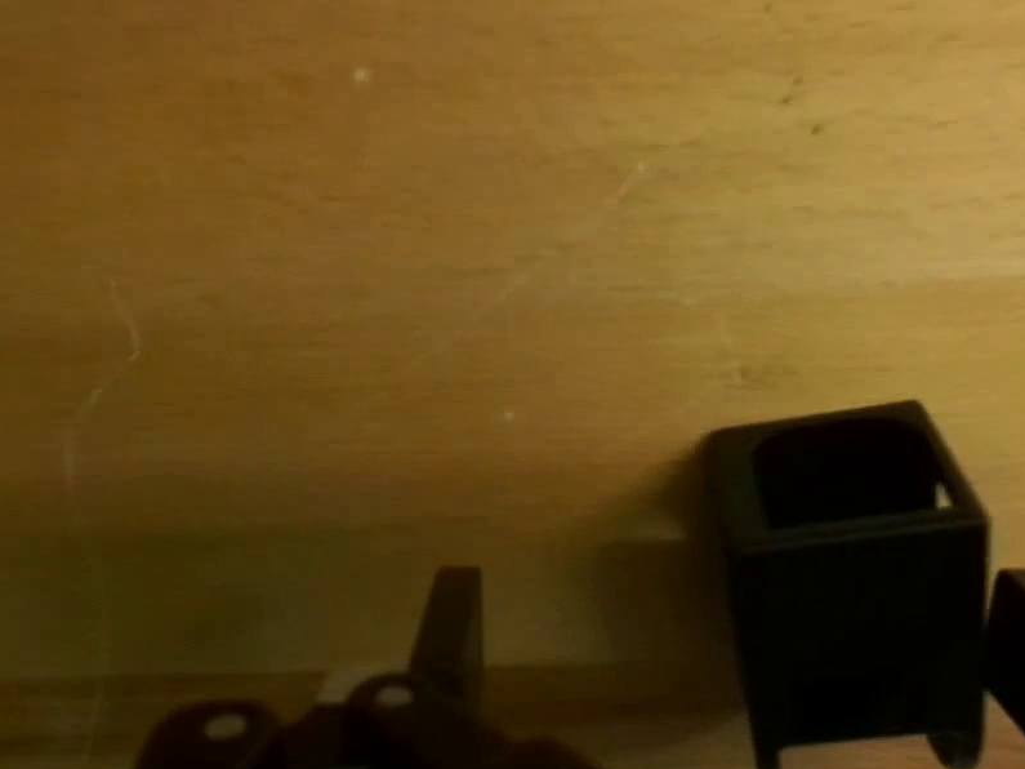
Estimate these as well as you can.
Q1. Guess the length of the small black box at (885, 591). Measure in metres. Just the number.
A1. 0.062

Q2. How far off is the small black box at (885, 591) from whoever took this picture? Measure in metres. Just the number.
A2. 0.162

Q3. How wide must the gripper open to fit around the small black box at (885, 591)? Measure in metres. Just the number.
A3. 0.043

